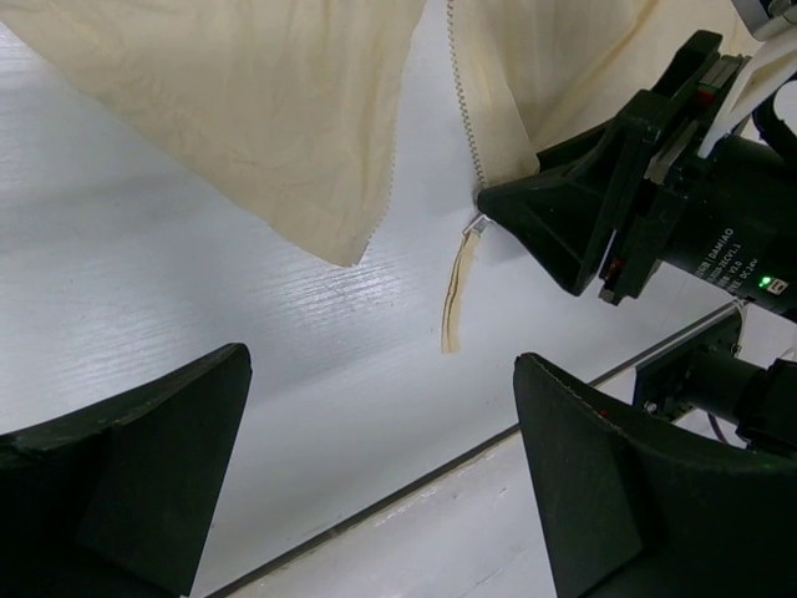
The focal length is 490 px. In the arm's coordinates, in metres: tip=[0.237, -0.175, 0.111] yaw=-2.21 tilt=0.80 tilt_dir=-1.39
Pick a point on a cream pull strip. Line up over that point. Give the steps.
Cream pull strip: at (456, 293)
Going straight down, the gripper lands at: (262, 281)
Error right in the picture ≈ 0.120 m
Error up in the picture ≈ -0.026 m
Picture right, in the arm's axes = (cos(yaw), sin(yaw)) = (cos(-2.21), sin(-2.21)) = (-0.597, -0.803)
Picture up, in the arm's axes = (-sin(yaw), cos(yaw)) = (0.803, -0.597)
Move = error right × picture right + error up × picture up = 0.120 × (-0.597, -0.803) + (-0.026) × (0.803, -0.597) = (-0.093, -0.081) m
New position = tip + move = (0.237, -0.175) + (-0.093, -0.081) = (0.144, -0.256) m
Distance to move = √((-0.093)² + (-0.081)²) = 0.123 m
Already lined up (within 0.02 m)? 0.123 ≥ 0.02, so no
